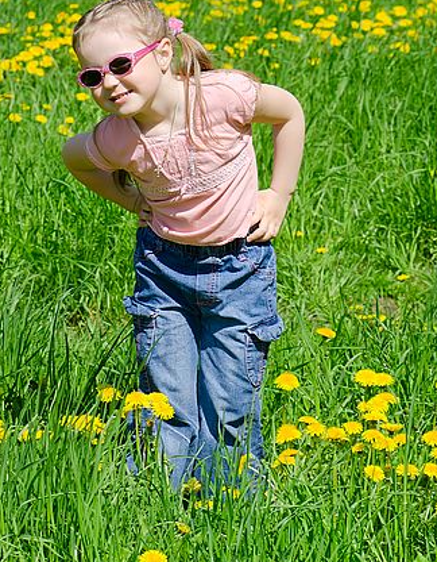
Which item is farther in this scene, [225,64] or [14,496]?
[225,64]

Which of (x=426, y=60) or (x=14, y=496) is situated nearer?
(x=14, y=496)

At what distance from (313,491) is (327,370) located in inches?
36.0

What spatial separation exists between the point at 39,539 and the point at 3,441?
431mm

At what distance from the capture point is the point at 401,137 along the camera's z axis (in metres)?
7.36

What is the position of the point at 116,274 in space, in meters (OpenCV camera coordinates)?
(-0.28, -0.02, 6.01)

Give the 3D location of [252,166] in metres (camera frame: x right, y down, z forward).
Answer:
(0.07, -0.24, 4.56)

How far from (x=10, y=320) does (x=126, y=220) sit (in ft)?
4.17

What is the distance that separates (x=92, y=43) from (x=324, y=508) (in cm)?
100

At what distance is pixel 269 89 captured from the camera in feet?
14.4

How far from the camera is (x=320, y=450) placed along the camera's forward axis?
4437mm

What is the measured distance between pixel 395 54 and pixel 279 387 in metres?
3.81

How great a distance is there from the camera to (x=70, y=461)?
3.96 metres

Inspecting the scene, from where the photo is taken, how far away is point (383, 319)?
5.56 meters

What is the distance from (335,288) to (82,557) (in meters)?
2.61

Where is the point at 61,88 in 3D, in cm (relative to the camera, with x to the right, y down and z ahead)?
(-59, -72, 803)

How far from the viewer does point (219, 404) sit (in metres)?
4.59

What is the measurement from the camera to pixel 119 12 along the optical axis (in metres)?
4.17

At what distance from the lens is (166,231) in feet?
14.6

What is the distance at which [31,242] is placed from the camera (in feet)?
20.2

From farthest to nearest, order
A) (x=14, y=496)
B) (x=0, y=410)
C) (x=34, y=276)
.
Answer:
(x=34, y=276)
(x=0, y=410)
(x=14, y=496)

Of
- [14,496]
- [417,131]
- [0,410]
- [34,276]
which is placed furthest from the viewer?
[417,131]

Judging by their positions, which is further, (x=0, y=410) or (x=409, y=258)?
(x=409, y=258)
